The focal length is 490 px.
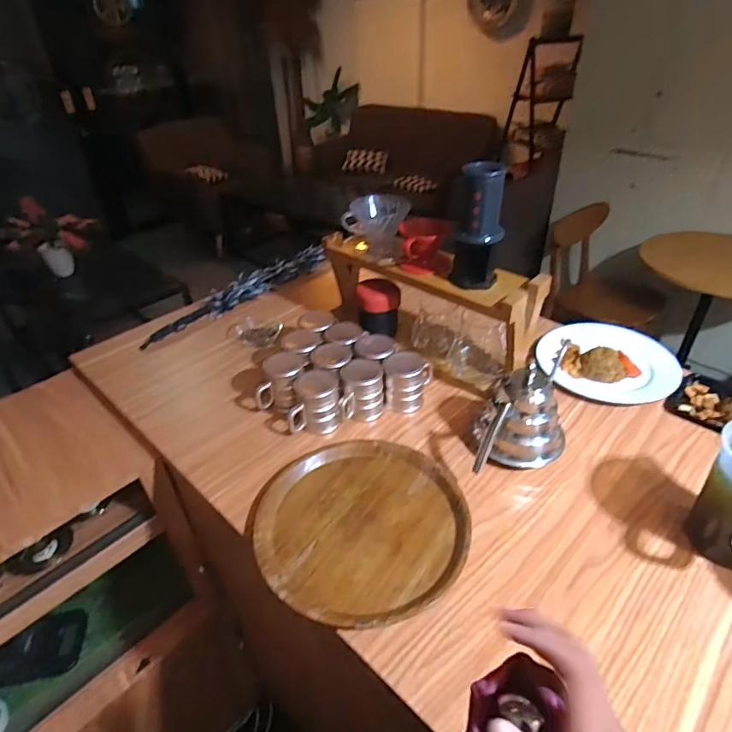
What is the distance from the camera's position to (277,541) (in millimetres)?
654

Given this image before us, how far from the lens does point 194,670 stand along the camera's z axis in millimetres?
1245

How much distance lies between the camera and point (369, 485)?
732 millimetres

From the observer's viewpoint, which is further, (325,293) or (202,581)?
(325,293)

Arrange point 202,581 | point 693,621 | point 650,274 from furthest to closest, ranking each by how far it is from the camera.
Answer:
point 650,274, point 202,581, point 693,621

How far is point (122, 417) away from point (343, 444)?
43.0cm

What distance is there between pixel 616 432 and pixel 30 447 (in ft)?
3.352

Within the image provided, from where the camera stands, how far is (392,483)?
732 millimetres

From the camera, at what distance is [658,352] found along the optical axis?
3.060 feet

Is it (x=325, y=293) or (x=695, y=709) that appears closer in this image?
(x=695, y=709)

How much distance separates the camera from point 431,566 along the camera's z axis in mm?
620

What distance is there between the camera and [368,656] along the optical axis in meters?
0.544

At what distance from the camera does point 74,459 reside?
85.0 cm

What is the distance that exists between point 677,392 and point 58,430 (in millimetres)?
1131

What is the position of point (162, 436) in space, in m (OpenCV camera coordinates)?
(-0.353, 0.123, 0.844)

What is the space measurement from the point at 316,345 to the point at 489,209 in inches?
14.89

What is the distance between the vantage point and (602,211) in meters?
2.323

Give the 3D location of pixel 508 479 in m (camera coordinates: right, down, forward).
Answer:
(0.221, 0.176, 0.755)

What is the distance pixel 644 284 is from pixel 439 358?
1617mm

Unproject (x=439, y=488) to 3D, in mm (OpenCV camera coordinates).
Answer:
(108, 182, 719)

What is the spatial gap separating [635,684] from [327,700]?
3.482 ft

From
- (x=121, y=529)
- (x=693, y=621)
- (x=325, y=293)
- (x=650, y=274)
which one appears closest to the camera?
(x=693, y=621)
